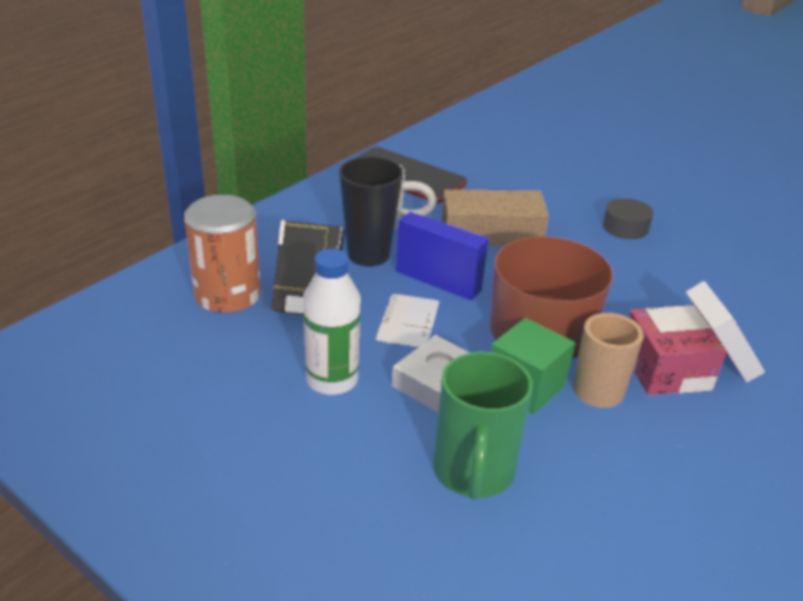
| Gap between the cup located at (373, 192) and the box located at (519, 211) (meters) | 0.065 |
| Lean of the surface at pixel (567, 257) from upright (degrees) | 2 |
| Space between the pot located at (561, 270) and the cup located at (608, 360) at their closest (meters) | 0.020 |
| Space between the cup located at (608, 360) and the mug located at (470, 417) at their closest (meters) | 0.107 |
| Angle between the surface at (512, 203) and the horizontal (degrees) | 0 |
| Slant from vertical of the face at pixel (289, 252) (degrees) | 40 |
